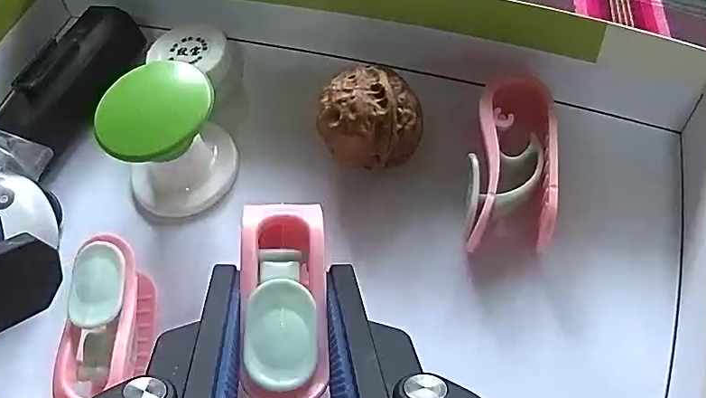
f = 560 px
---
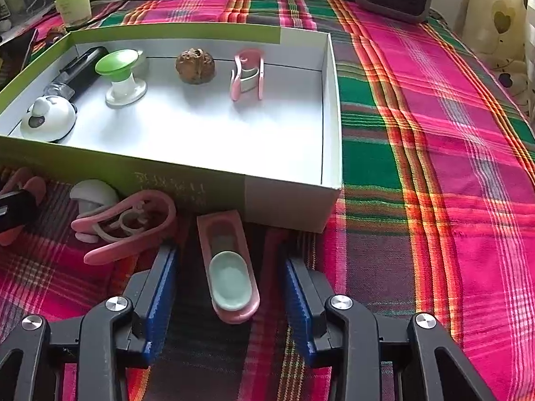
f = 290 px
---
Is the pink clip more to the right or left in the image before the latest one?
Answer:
left
